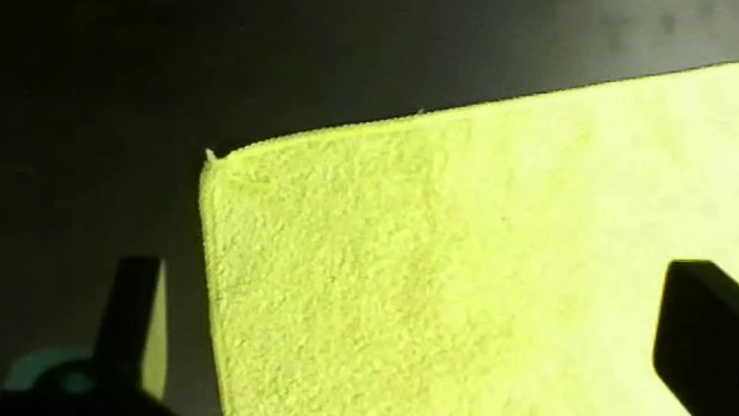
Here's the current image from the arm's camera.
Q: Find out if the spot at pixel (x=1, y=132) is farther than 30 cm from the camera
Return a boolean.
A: True
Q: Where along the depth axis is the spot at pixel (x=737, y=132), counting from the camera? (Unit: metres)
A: 0.445 m
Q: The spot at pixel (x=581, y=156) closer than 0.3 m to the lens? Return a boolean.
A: False
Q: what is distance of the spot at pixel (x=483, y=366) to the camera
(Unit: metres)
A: 0.444 m
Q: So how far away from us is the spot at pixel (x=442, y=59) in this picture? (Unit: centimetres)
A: 40.8 cm
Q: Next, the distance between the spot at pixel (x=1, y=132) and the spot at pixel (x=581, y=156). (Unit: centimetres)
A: 25.6 cm
